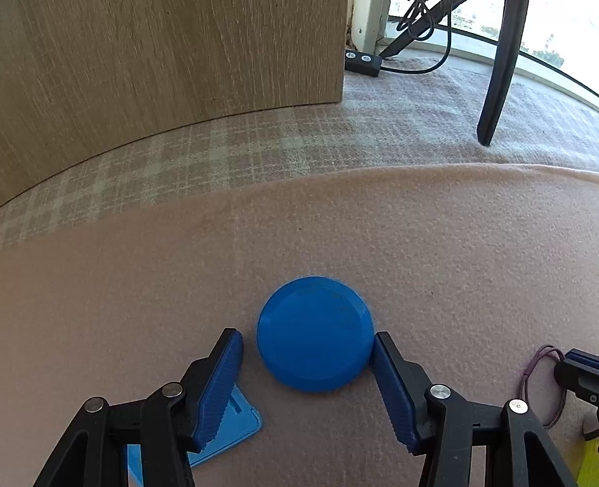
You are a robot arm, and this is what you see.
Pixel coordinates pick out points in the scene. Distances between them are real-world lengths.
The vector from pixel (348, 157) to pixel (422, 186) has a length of 4.3 cm.
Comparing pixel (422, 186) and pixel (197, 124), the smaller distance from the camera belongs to pixel (422, 186).
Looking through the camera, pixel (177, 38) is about 12.5 cm away.
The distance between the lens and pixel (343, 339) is 9.5 cm.
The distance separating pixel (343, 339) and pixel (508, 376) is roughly 8.8 cm.
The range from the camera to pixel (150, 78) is 14.2 cm.
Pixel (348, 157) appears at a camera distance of 14.8 cm.
